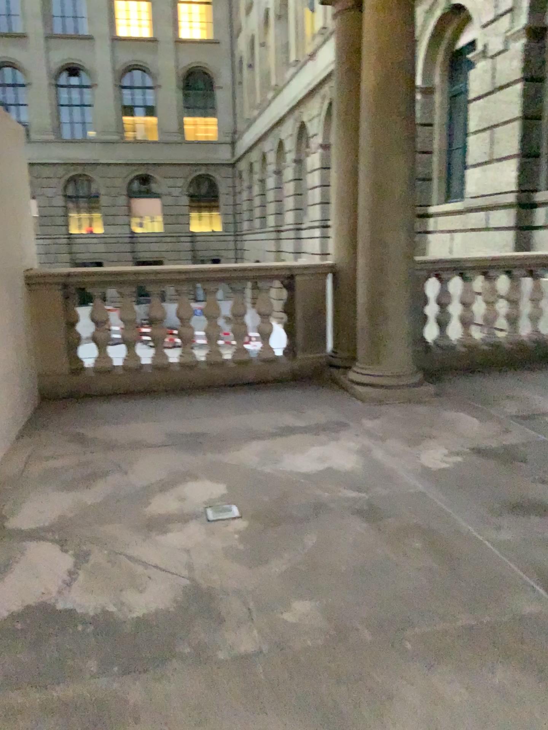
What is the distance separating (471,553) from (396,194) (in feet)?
8.87

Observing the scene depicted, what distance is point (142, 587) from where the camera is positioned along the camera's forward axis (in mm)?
2127

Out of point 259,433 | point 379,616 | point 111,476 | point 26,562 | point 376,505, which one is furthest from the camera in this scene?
point 259,433

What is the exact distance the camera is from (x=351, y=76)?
476 cm

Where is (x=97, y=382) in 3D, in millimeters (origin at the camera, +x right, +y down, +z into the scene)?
(-1375, 197, 4742)

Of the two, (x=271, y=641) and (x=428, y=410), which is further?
(x=428, y=410)

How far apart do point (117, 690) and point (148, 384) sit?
3354 millimetres

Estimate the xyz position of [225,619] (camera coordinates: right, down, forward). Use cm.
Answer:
(-15, 84, 194)

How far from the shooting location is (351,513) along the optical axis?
2.69m

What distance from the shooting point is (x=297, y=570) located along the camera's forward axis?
87.4 inches

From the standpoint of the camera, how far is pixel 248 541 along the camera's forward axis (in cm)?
244

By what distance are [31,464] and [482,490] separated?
2407 mm

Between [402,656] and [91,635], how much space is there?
0.94m

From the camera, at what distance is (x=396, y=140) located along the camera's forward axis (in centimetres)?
417

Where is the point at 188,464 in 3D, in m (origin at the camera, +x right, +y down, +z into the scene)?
(-0.47, 0.60, 3.35)

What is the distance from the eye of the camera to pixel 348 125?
4793 mm

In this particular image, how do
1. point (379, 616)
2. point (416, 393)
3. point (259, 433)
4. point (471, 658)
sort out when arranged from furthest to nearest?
point (416, 393), point (259, 433), point (379, 616), point (471, 658)

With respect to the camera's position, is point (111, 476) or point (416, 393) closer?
point (111, 476)

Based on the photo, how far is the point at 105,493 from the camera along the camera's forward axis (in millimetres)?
2969

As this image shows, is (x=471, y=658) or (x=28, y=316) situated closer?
(x=471, y=658)

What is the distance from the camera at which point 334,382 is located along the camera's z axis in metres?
4.98

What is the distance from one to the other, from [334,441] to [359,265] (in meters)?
1.48

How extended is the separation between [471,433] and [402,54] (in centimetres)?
255
